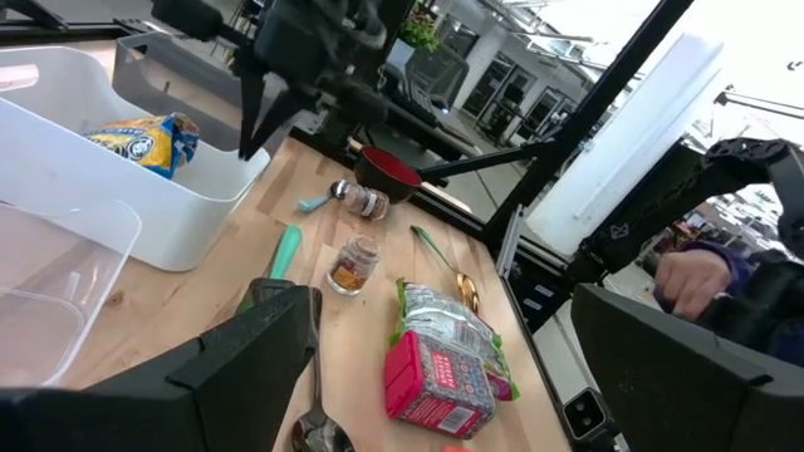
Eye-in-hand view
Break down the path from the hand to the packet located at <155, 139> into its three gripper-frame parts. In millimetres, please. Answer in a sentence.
225mm left, 10mm up and 252mm forward to get there.
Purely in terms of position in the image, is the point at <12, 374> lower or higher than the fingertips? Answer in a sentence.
In the image, the point at <12, 374> appears lower than the fingertips.
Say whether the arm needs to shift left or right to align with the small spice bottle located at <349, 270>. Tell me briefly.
My answer: left.
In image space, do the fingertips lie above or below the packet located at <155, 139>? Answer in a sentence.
In the picture, the fingertips are below the packet located at <155, 139>.
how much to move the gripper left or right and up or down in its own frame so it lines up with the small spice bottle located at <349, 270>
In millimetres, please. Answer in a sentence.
The in-plane displacement from the gripper axis to the small spice bottle located at <349, 270> amounts to 69mm left and 128mm down.
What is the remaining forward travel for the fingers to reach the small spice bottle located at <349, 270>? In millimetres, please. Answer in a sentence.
The small spice bottle located at <349, 270> is 285mm ahead.
